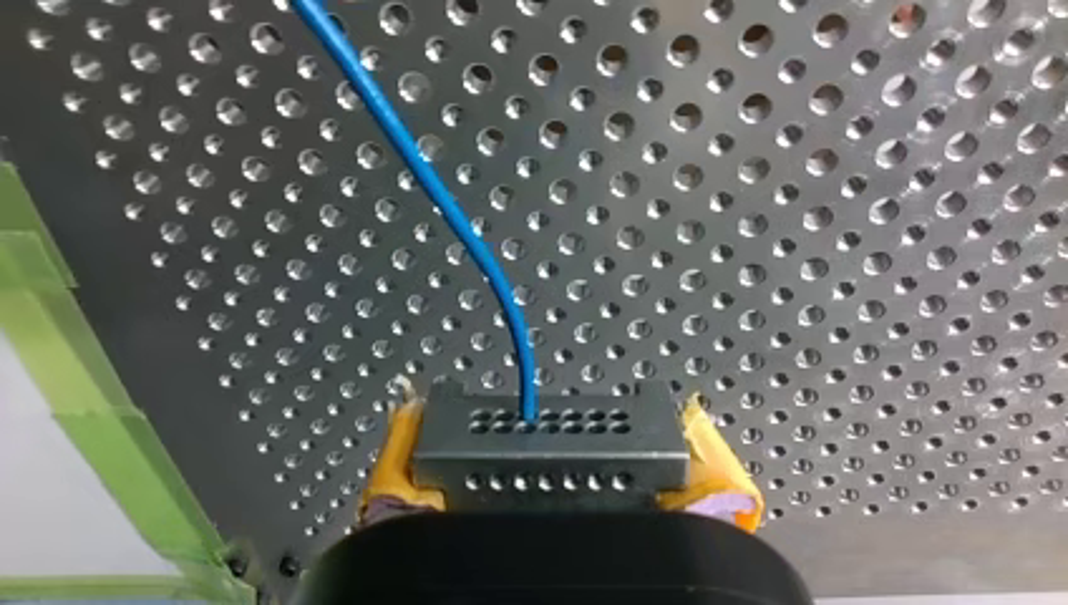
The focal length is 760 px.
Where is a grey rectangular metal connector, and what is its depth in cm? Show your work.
Position in the image: (588, 460)
Opposite edges: (416, 447), (686, 447)
Apparent size = 686 - 416 = 270 px
Physical size ≈ 4.0 cm
Distance = focal length × physical size / apparent size = 760 × 4.0 / 270 = 11.3 cm
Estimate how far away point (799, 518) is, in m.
0.340
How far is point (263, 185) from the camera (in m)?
0.256
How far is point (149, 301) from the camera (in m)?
0.292
